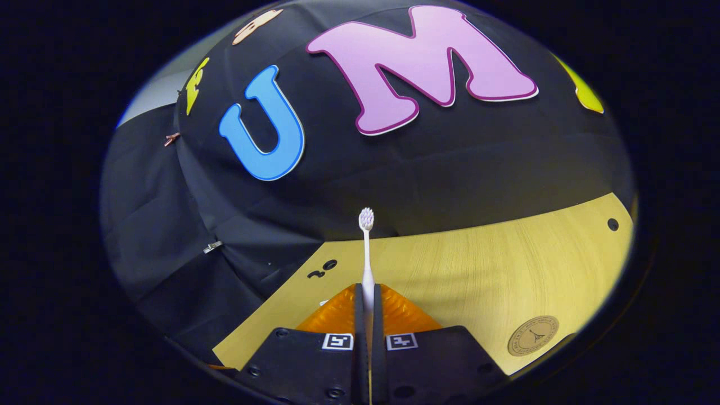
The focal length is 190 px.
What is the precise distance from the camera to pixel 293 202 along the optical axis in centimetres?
52.4

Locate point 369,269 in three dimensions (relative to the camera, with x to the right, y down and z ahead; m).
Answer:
(0.008, 0.062, 0.151)

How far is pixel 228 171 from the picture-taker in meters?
0.50

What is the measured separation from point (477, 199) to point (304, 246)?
0.62m

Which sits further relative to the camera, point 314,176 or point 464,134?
point 314,176

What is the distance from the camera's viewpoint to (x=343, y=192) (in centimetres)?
44.4

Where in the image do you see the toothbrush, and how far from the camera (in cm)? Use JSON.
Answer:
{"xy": [367, 253], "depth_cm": 16.6}

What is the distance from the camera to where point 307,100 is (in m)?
0.30

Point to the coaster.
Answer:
(533, 335)

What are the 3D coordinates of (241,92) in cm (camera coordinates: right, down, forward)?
(-32.2, -35.0, 30.3)

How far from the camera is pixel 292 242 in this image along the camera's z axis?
663mm

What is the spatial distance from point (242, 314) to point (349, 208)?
0.86 meters

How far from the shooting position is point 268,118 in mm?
338

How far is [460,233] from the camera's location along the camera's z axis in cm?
41.0

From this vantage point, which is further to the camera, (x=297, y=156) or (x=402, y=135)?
(x=297, y=156)

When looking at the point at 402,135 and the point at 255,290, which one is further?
the point at 255,290

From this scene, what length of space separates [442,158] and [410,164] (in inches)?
2.56

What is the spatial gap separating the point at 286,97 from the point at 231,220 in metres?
0.58

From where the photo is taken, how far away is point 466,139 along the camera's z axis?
0.26m
